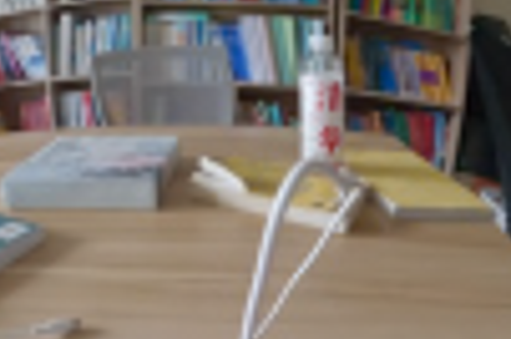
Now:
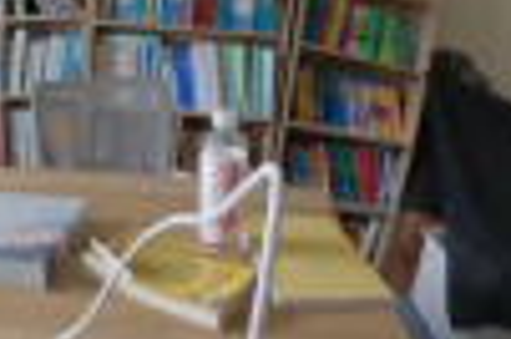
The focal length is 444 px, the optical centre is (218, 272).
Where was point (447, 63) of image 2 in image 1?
[486, 27]
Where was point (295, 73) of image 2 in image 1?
[345, 41]
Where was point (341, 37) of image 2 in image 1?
[384, 6]
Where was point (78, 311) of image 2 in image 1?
[195, 223]
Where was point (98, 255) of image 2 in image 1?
[208, 174]
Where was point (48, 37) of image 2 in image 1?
[94, 20]
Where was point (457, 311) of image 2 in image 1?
out of view
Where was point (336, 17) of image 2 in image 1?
out of view
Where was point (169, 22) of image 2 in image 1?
out of view
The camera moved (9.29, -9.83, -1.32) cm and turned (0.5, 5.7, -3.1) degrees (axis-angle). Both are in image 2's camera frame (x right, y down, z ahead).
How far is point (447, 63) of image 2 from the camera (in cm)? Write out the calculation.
Match in image 1: (486, 27)
Lens distortion: too large to triangulate
Depth by eye ~ 167.3 cm
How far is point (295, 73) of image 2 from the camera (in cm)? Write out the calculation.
Match in image 1: (345, 41)
Lens distortion: too large to triangulate
Depth by eye ~ 169.7 cm
